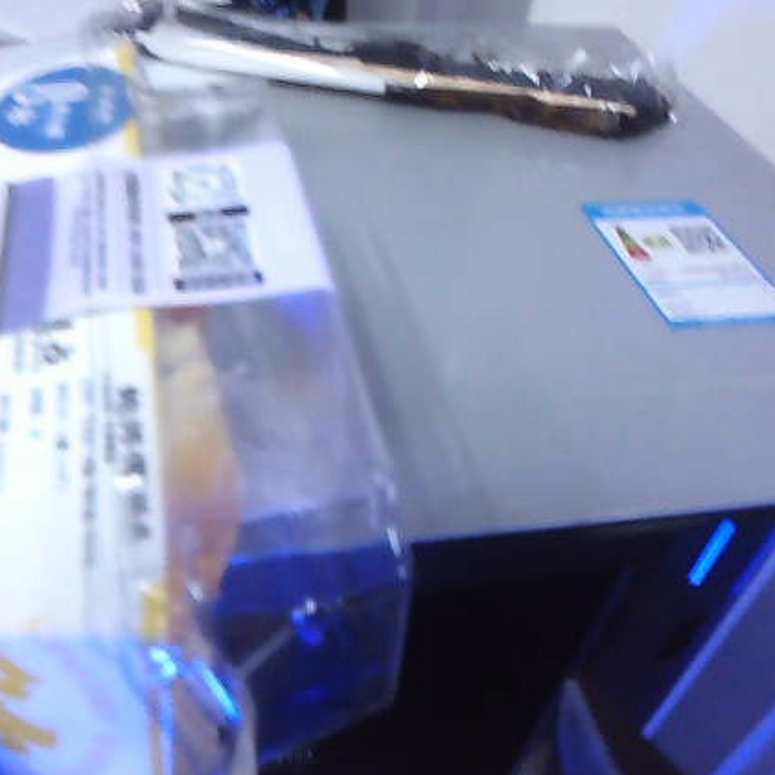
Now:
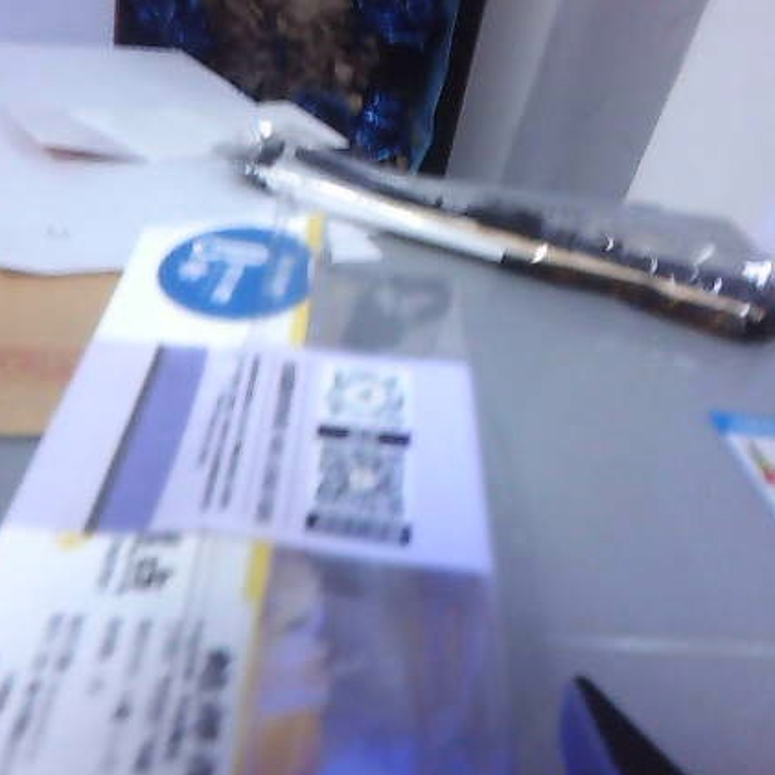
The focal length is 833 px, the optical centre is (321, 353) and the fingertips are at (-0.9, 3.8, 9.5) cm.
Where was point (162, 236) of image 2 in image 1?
out of view
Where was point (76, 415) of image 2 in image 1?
out of view
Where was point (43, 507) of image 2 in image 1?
out of view
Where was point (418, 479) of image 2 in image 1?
[261, 235]
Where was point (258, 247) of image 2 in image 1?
[75, 84]
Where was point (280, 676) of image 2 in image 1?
[182, 392]
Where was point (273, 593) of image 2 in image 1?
[161, 340]
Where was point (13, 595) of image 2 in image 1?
out of view
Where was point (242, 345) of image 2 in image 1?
[83, 168]
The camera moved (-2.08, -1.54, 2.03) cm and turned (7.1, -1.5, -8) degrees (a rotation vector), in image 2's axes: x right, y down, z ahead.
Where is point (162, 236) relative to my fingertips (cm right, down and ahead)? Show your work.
In image 1: out of view, so can't triangulate
Depth by eye ~ 15.7 cm
Right of the camera = (x - centre x) * depth / focal length = (162 - 321) * 15.7 / 833 = -3.0 cm
Down from the camera = (y - centre y) * depth / focal length = (236 - 353) * 15.7 / 833 = -2.2 cm
From the fingertips = (right, down, depth) - fingertips = (-3.0, -2.2, 15.7) - (-0.9, 3.8, 9.5) = (-2.1, -6.0, 6.2) cm
Would closing now pinch that exact spot? no
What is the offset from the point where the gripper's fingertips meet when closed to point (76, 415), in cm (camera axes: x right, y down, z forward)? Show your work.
In image 1: out of view, so can't triangulate
Depth by eye ~ 12.1 cm
Right of the camera = (x - centre x) * depth / focal length = (76 - 321) * 12.1 / 833 = -3.6 cm
Down from the camera = (y - centre y) * depth / focal length = (415 - 353) * 12.1 / 833 = 0.9 cm
From the fingertips = (right, down, depth) - fingertips = (-3.6, 0.9, 12.1) - (-0.9, 3.8, 9.5) = (-2.7, -2.9, 2.6) cm
Would closing now pinch that exact spot? no
